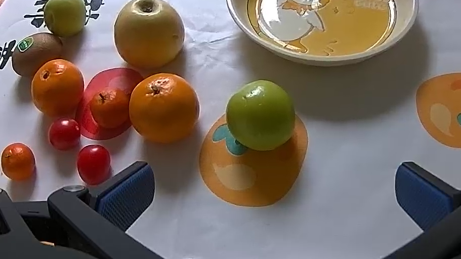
Query: Which thirds line could the green fruit located at 65,10 reach without crossing the centre of the frame: right or left?
[1] left
[2] right
Result: [1] left
Query: Suppose the image were accidentally flipped left-to-right. On which side of centre would the green fruit located at 65,10 then be, right or left?
[1] left
[2] right
Result: [2] right
Query: If the green apple located at 259,111 and the tomato located at 93,163 were packed into a tray keeping their left-to-right order from the photo, which end would the tomato located at 93,163 go in, right or left?
[1] right
[2] left
Result: [2] left
Query: If you average the pixel positions of the green apple located at 259,111 and the tomato located at 93,163, is the result to the left or right of the green apple located at 259,111?
[1] left
[2] right
Result: [1] left
Query: If the photo were a map with north at the top, would the green fruit located at 65,10 be north of the green apple located at 259,111?
[1] yes
[2] no
Result: [1] yes
Query: After turning the picture upside down, would the tomato located at 93,163 end up nearer the bottom edge than the green fruit located at 65,10?
[1] no
[2] yes
Result: [1] no
